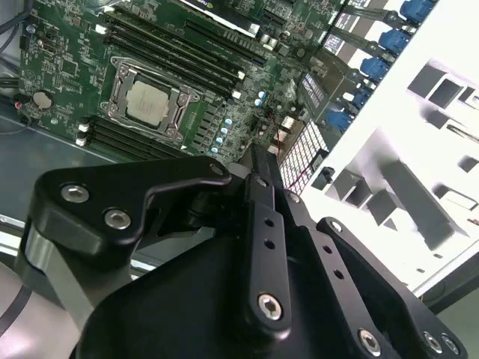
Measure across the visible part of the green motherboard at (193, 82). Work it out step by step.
Real span ≈ 31.6 cm
Opposite edges: (19, 82), (298, 82)
Span in pixels = 298 − 19 = 279 px
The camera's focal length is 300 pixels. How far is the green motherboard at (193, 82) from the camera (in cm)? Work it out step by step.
Distance from the camera = focal length × real span / span in pixels = 300 × 31.6 / 279 = 34.0 cm
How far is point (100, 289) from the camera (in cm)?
6.7
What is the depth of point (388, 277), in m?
0.101
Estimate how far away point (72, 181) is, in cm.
7.7
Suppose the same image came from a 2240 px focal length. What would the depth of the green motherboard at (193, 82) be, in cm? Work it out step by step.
Distance from the camera = focal length × real span / span in pixels = 2240 × 31.6 / 279 = 253.7 cm
